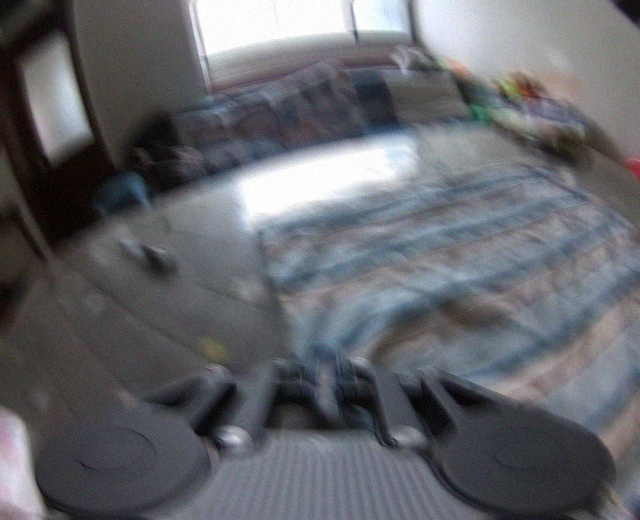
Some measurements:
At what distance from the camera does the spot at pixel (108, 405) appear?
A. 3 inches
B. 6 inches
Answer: B
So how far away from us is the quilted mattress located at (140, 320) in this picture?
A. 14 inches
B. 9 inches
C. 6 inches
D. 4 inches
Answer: B
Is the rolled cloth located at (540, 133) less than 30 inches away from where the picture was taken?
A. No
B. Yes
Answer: B
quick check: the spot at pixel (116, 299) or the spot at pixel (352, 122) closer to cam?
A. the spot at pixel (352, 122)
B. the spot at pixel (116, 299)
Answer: B
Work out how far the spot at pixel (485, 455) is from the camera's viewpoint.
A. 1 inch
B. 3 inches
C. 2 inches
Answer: C
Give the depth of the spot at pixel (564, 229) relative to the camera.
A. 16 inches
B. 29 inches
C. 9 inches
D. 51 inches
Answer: C
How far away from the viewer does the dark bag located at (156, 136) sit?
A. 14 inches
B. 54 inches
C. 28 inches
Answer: B
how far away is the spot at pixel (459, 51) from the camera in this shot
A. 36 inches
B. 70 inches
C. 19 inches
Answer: B
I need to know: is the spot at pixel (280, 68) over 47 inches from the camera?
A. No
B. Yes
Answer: B
